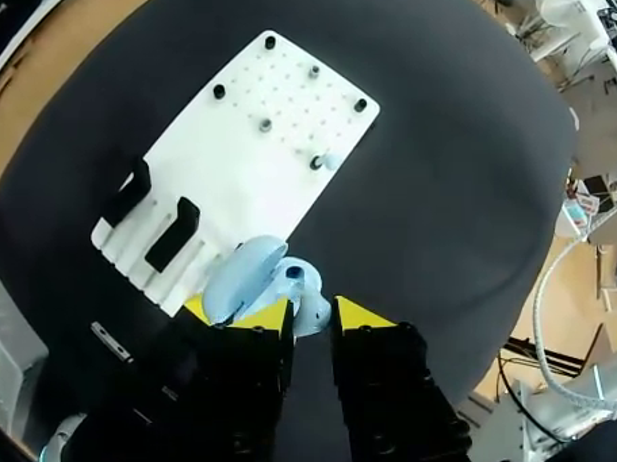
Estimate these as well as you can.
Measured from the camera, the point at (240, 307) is thirteen centimetres away.
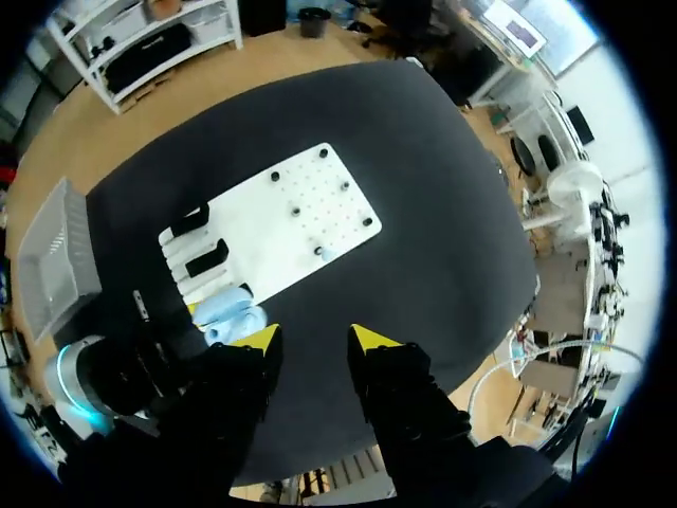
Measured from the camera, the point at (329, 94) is thirty-four centimetres away.
